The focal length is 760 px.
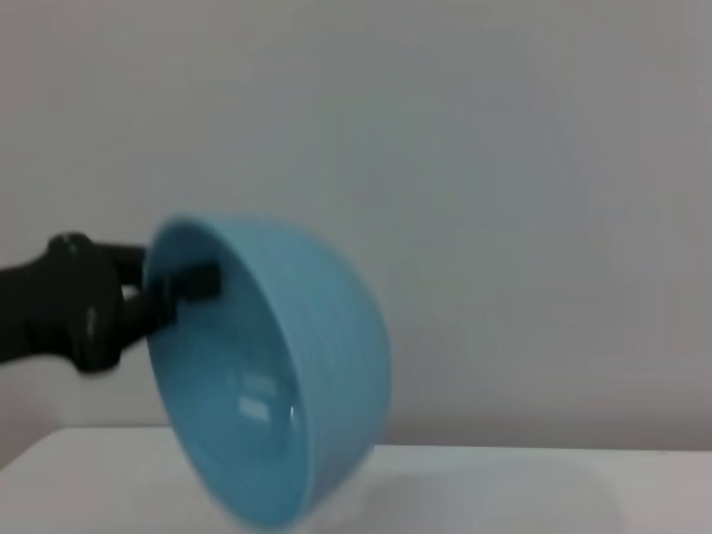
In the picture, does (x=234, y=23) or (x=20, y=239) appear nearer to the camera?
(x=234, y=23)

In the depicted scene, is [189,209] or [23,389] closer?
[189,209]

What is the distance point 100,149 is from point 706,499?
502 millimetres

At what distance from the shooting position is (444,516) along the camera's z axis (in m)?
0.49

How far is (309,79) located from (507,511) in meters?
0.30

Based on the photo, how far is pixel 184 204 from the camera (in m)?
0.61

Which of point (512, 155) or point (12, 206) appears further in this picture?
point (12, 206)

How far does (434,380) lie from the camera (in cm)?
57.8

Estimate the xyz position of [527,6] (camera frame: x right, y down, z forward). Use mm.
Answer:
(95, -144, 421)

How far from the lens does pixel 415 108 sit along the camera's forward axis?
47.8cm

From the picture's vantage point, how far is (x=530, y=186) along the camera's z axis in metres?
0.47

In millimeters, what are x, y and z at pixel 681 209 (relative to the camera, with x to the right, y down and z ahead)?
(185, -33, 433)

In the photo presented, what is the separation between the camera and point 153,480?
27.51 inches

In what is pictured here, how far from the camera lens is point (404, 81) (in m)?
0.47

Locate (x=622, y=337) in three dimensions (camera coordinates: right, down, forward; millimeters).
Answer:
(171, 45, 489)

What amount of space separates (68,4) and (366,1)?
0.25 metres

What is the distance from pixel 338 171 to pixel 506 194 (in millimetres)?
119

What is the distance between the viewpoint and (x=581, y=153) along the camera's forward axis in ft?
1.46

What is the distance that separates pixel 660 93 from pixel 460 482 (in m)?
0.28

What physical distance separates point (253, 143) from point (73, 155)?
0.614 ft

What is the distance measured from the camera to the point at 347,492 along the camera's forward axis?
21.94 inches
